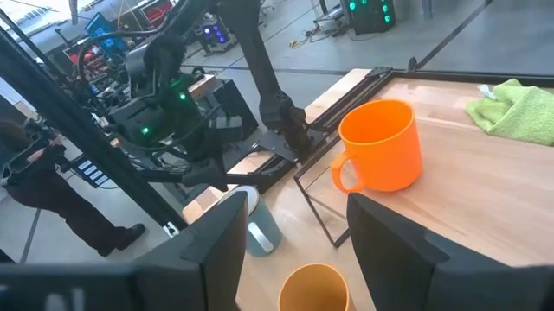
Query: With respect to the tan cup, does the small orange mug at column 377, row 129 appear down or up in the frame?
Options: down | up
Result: up
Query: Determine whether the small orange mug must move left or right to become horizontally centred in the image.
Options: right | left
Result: left
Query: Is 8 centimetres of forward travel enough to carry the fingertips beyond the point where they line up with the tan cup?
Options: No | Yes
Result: No
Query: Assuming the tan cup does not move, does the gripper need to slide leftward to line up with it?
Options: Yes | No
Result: No
